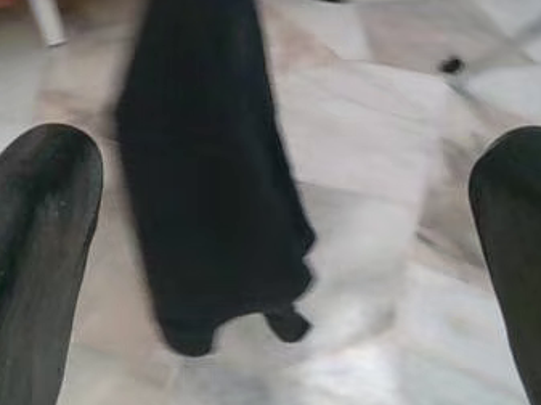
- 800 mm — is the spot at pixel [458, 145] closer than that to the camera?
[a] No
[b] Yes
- [a] No
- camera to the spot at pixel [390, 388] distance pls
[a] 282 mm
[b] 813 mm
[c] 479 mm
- [b] 813 mm
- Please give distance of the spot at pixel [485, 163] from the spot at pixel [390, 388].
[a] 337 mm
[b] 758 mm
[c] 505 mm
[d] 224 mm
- [b] 758 mm
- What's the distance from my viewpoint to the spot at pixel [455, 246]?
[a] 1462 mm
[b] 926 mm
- [b] 926 mm
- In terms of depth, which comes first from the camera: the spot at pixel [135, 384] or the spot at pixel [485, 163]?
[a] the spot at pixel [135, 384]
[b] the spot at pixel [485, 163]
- [b] the spot at pixel [485, 163]
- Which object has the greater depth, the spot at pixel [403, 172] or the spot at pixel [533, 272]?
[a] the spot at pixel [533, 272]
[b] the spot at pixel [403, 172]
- [b] the spot at pixel [403, 172]
